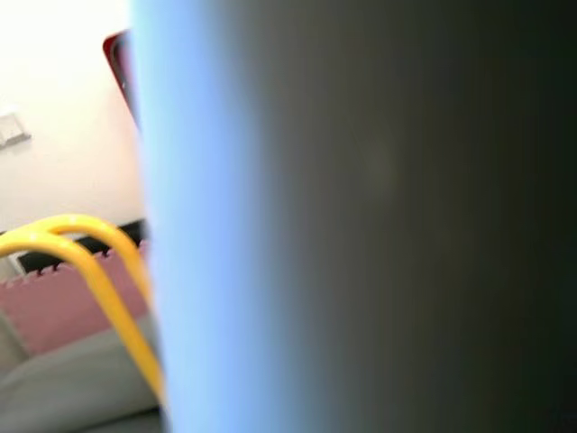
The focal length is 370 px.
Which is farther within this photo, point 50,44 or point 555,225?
point 50,44

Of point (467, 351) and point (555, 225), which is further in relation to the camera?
point (555, 225)

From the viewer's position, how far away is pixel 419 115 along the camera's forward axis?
100 mm

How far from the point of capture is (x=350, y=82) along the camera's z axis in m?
0.097

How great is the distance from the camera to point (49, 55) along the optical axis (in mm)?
900

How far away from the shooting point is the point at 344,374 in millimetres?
99

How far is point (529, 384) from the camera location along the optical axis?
0.255ft

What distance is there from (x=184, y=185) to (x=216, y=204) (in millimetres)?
11

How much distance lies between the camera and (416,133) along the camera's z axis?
3.93 inches

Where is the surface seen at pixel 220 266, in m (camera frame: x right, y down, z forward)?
(-0.019, 0.014, 0.099)

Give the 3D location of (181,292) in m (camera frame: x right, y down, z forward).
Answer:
(-0.031, 0.023, 0.107)

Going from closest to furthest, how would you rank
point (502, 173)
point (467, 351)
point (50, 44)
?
point (467, 351)
point (502, 173)
point (50, 44)

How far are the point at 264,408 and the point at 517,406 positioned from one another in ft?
0.279

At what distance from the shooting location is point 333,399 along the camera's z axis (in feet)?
0.320

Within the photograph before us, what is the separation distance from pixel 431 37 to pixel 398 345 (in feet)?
0.263

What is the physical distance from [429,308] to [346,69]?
0.228 feet

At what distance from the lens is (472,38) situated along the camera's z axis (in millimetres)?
100

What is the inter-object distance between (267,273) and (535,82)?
0.093 m

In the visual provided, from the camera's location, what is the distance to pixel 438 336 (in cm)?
7.3

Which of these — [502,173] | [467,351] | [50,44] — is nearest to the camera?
[467,351]

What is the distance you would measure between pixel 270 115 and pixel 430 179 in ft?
0.155

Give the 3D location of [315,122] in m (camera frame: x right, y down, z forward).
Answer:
(0.007, -0.024, 0.096)
